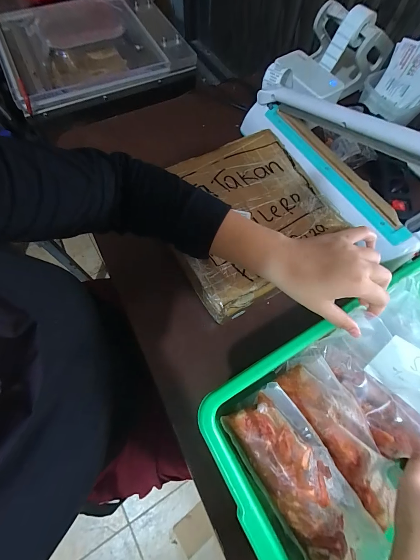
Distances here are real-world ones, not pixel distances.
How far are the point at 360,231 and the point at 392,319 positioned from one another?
128 millimetres

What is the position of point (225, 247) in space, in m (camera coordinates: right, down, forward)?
(0.017, -0.038, 0.297)

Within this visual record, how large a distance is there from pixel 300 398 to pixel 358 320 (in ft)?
0.394

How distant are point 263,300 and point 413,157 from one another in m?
0.286

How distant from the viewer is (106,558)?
91.0 centimetres

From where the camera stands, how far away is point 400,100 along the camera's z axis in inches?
21.02

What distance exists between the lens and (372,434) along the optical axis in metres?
0.351

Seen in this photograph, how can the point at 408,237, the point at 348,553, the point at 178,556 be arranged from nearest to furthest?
the point at 348,553 → the point at 408,237 → the point at 178,556

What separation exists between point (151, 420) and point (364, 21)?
0.831m

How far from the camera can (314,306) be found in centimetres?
30.0

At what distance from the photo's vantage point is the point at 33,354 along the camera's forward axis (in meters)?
0.201

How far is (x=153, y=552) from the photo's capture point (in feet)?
3.028

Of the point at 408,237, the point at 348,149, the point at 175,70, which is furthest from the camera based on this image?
the point at 175,70

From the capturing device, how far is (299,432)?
0.320 meters

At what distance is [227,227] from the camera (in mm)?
289

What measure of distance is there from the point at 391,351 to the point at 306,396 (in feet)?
0.369

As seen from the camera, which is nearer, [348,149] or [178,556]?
[348,149]

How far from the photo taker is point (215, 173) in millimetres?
430

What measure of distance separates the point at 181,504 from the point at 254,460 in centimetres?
86.4

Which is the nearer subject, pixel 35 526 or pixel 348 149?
pixel 35 526

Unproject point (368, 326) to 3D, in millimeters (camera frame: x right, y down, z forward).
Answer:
(189, 54, 330)

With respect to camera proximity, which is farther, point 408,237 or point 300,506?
point 408,237

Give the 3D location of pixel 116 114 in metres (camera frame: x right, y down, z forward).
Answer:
(-0.223, -0.398, 0.609)
